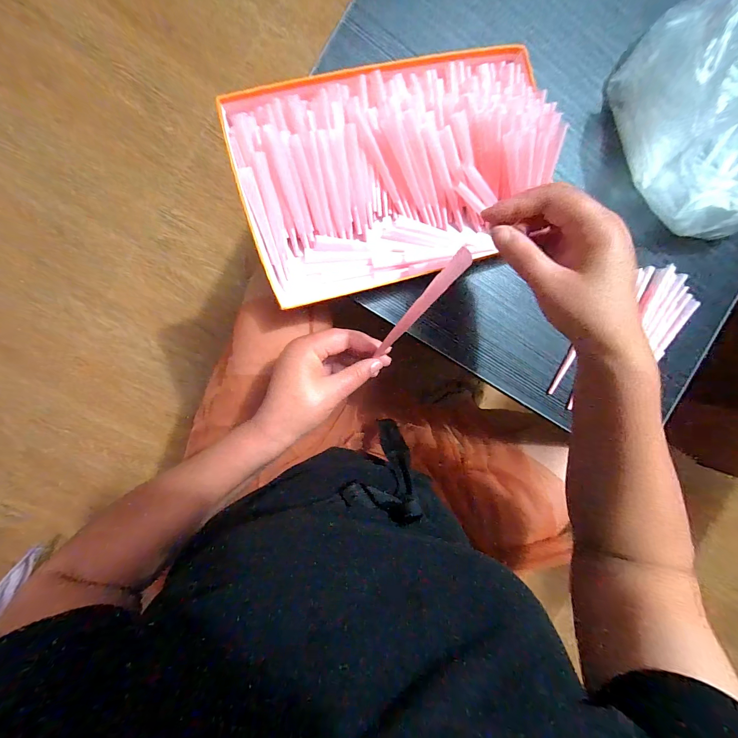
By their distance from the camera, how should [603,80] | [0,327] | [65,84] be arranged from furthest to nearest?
[0,327] > [65,84] > [603,80]

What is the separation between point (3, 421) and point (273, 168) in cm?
107.9

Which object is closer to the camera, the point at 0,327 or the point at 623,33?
the point at 623,33

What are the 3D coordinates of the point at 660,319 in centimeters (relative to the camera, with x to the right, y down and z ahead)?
(37.4, -6.3, 42.5)

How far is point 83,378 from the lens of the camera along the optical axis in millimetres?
861

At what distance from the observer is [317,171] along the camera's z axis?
0.306 metres

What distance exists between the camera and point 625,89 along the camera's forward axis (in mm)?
369

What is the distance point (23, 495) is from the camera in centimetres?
92.7

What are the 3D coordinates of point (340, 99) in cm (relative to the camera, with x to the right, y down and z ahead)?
(-2.5, -24.3, 29.9)

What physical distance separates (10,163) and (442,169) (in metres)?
1.088

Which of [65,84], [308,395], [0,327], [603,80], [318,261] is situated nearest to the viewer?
[308,395]

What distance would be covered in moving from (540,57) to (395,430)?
47.1 centimetres

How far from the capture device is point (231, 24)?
77.4 cm

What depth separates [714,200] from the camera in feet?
1.170

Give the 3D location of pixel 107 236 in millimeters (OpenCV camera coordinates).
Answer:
(-647, -327, 819)

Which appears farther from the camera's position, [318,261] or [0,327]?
[0,327]

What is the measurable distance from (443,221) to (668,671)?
40.7cm

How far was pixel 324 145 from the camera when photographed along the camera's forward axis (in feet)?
0.973

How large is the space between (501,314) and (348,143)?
0.244 metres

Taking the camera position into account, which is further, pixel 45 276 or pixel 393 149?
pixel 45 276

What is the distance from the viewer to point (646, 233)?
422 mm

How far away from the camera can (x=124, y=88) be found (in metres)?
0.782

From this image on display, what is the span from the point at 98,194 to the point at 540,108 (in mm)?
985
